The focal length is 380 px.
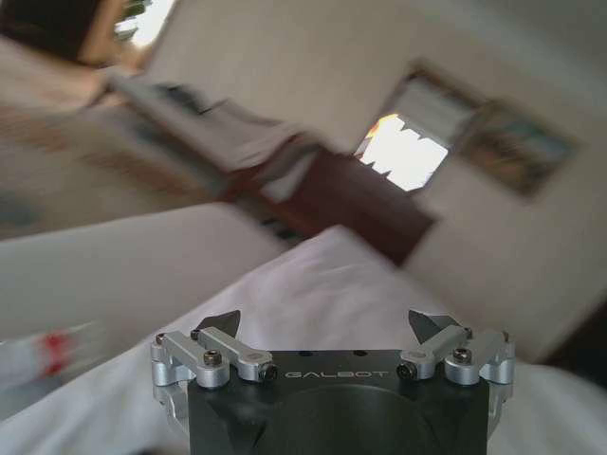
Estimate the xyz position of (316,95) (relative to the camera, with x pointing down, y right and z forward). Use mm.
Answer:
(-1299, 105, 3520)

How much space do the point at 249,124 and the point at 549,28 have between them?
2.54 metres

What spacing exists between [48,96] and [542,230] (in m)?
4.19

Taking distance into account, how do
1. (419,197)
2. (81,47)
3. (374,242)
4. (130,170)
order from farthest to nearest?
(81,47) > (419,197) > (374,242) > (130,170)

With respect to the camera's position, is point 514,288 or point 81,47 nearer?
point 514,288

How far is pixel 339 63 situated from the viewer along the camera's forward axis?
3.43 meters

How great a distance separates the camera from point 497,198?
329.2cm

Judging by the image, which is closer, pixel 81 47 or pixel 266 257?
pixel 266 257

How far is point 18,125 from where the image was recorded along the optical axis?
2173 millimetres

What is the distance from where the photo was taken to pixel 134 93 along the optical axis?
3098mm

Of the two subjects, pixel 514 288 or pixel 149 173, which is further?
pixel 514 288

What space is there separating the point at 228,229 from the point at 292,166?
1.96 metres

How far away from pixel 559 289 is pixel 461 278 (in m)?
0.82

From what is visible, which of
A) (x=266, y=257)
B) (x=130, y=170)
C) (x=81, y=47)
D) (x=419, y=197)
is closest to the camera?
(x=266, y=257)

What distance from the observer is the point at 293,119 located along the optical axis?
360.5cm

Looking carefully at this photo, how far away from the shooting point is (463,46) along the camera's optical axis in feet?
10.42

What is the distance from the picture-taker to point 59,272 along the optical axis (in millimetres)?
759

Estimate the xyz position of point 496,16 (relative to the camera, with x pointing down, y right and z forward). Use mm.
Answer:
(-1786, 1576, 3056)

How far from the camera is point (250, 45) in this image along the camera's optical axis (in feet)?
11.76

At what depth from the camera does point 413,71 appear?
10.729 feet

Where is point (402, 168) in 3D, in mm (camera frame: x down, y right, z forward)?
(-592, 891, 3424)

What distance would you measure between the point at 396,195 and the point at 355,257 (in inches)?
67.99

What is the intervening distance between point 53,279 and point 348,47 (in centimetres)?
331.8
